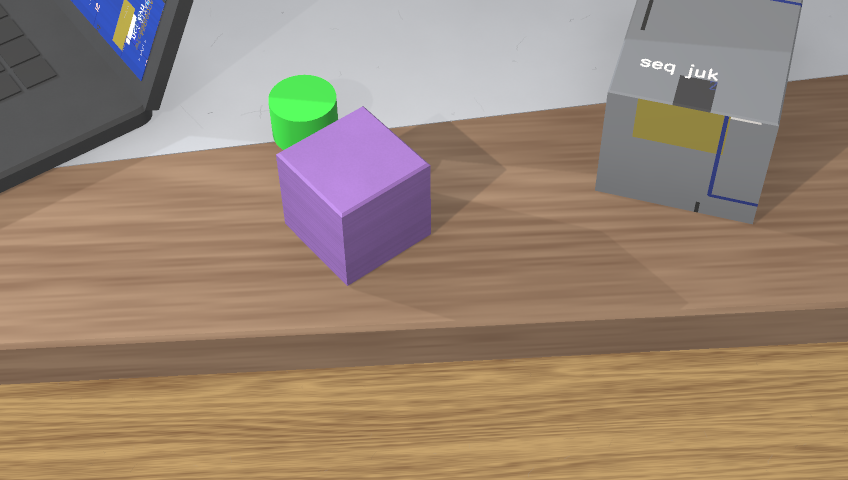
The box at (698,103) appears at a camera distance of 22.4 inches.
From the box at (698,103) to the block at (355,194) it is 6.0 inches.
The image puts the spot at pixel (33,11) at a depth of 27.3 inches.
The camera is separated from the cap at (301,108) by 24.7 inches.
The block at (355,194) is at a depth of 22.0 inches.
Looking at the spot at pixel (629,36) and the spot at pixel (819,417), the camera sits closer to the spot at pixel (629,36).
